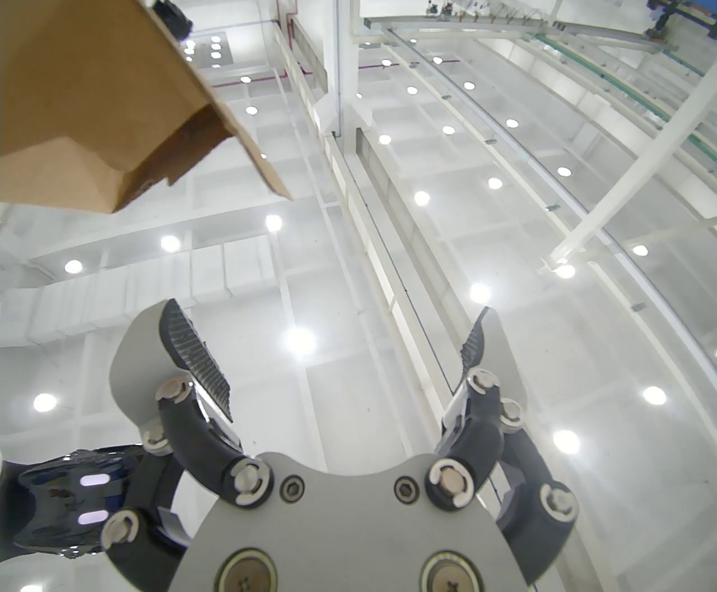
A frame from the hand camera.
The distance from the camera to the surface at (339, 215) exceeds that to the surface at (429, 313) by 1.2 m.
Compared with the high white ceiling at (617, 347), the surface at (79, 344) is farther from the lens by 1.5 m.
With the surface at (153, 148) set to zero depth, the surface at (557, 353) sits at 3.0 m.
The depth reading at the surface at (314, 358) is 4.1 m.
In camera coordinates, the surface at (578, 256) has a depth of 3.0 m.
